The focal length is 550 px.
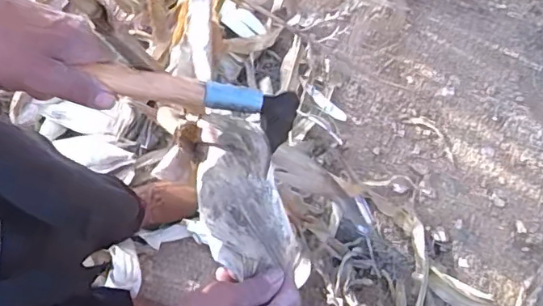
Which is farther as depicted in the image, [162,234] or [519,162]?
[519,162]

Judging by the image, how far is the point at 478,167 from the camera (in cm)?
156.0

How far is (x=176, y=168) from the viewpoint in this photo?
53.9cm

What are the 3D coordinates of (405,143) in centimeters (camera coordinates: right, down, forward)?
(38.7, -2.7, 158.2)

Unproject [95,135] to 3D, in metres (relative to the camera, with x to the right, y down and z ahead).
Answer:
(-0.457, -0.045, 1.421)

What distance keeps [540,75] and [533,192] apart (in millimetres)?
463

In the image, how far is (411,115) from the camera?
1.60m

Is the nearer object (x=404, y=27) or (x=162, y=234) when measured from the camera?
(x=162, y=234)

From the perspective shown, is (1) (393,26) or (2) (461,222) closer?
(2) (461,222)

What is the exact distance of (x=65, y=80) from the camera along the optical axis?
0.41 metres

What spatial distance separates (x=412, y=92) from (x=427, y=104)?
0.182 ft

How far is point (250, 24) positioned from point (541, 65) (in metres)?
0.98

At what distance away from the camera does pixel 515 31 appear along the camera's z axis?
73.03 inches

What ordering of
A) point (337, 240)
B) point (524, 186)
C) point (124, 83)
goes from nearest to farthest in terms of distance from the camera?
point (124, 83) < point (337, 240) < point (524, 186)

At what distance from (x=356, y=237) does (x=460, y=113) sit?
49.3 centimetres

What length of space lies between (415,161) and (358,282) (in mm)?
399

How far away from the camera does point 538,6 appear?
1953mm

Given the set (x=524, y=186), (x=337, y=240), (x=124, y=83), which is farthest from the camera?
(x=524, y=186)

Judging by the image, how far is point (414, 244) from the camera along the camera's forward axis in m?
1.45

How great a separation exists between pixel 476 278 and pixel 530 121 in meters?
0.51

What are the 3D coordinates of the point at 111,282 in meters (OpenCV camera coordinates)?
(-0.371, 0.299, 1.271)

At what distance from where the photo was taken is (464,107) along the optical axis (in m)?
1.60

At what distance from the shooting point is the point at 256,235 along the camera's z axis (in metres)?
0.47
